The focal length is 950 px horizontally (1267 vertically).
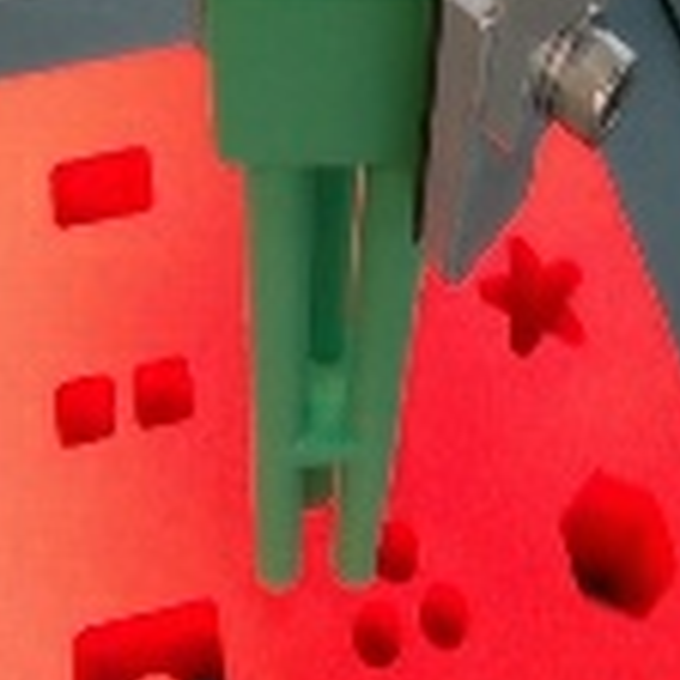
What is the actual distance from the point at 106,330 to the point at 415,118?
19.1 centimetres

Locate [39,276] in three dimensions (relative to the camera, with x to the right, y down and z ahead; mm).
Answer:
(-102, -16, 317)

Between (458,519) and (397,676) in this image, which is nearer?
(397,676)

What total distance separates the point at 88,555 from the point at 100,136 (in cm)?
12.5

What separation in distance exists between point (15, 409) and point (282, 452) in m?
0.124

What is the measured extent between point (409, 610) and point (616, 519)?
7.8 centimetres

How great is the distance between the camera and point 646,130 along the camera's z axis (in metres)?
0.433

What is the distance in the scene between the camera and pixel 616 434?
1.005 feet

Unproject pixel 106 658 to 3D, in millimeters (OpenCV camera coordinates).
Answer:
(-70, 71, 280)

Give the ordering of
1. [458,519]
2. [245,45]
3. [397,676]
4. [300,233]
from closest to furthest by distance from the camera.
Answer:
[245,45] → [300,233] → [397,676] → [458,519]

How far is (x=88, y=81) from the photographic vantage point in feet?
1.170

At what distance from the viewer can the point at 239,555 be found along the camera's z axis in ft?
0.918

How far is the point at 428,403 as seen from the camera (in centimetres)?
30.5

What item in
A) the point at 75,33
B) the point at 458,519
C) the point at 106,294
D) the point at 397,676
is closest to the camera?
the point at 397,676

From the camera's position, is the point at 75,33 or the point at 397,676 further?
the point at 75,33

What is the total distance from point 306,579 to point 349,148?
6.02 inches

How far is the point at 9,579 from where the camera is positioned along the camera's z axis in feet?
0.892

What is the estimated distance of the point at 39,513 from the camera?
0.922ft

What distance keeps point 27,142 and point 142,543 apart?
0.131 m

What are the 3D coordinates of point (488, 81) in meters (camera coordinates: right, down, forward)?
(0.019, -0.024, 0.120)

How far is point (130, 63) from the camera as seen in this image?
14.22 inches

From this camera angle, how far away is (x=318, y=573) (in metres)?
0.279

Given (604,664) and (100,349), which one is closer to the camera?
(604,664)
